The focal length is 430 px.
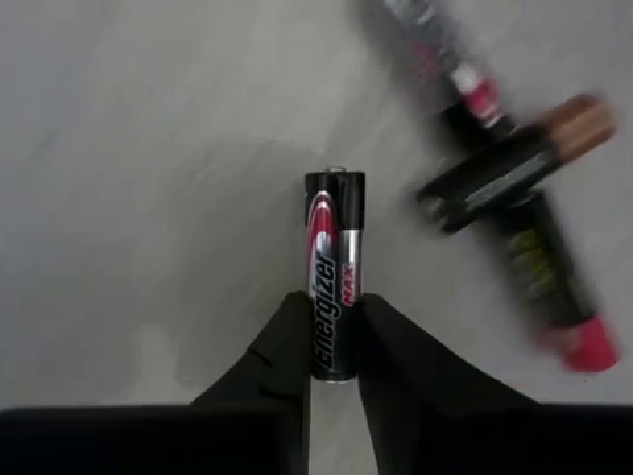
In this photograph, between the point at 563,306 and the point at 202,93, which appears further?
the point at 563,306

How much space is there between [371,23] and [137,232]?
0.253ft

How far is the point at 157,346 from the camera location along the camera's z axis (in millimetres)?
104

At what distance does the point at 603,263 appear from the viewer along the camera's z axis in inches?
5.14

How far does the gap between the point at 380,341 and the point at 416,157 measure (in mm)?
54

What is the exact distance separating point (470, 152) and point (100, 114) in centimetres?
9.3

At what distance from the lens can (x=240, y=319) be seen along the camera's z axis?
0.108m

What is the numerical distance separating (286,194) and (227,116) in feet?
0.077

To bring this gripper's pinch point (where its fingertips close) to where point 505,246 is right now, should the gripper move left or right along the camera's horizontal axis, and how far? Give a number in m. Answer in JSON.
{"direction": "right", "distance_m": 0.048}

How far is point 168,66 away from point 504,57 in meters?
0.087

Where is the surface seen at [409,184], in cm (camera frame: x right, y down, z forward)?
(2.4, -1.4, 11.4)

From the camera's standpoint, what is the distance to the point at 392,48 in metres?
0.109

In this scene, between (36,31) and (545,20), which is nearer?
(36,31)

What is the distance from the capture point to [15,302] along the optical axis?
0.311 feet

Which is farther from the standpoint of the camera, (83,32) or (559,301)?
(559,301)

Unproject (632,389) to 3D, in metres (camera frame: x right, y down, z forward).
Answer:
(0.100, 0.049, 0.140)

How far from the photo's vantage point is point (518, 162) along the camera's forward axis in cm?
11.2

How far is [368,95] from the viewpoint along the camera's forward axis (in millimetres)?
109

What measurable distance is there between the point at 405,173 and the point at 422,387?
0.209 feet

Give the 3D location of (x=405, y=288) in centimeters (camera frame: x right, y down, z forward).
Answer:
(2.4, 1.4, 11.7)

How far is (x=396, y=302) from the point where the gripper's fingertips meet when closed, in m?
0.019

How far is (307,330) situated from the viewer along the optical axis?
3.34 inches

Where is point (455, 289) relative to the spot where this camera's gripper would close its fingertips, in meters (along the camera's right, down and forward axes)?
(0.035, -0.006, 0.011)

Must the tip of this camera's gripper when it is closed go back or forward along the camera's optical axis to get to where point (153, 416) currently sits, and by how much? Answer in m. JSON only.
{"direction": "back", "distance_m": 0.075}

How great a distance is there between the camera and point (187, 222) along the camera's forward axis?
102 mm
